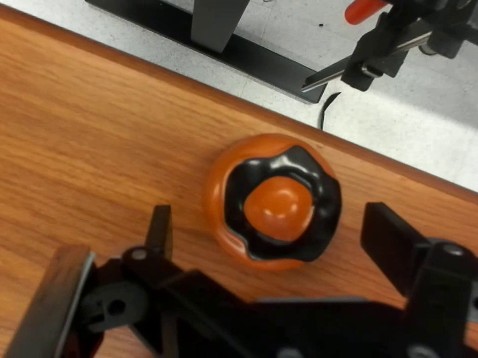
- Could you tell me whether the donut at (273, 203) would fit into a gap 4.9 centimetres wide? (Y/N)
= N
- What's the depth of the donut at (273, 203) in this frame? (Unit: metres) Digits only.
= 0.170
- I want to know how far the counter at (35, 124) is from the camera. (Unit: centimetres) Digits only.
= 18.4
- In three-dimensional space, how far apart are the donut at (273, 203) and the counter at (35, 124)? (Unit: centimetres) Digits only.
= 12.4
